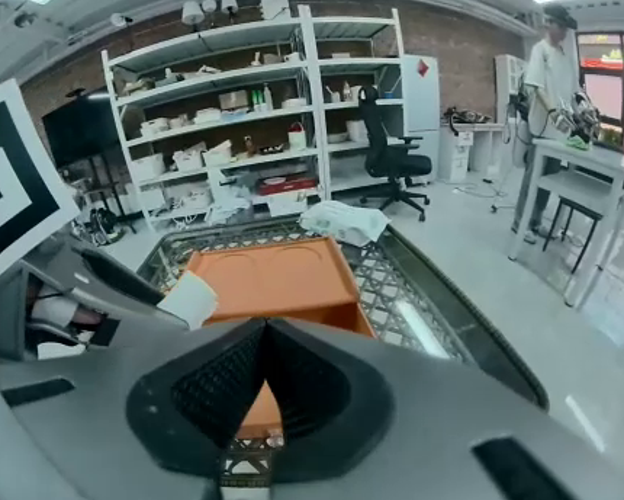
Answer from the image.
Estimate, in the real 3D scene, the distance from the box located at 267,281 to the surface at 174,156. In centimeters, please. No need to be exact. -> approx 204 centimeters
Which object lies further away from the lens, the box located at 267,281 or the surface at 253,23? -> The surface at 253,23 sits farther back.
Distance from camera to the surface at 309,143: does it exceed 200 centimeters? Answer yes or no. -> yes
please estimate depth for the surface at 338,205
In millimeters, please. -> Somewhere near 532 millimeters.
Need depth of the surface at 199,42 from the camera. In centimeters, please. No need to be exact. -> The surface at 199,42 sits about 129 centimeters away.
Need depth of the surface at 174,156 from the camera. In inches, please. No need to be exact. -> Estimated at 66 inches.
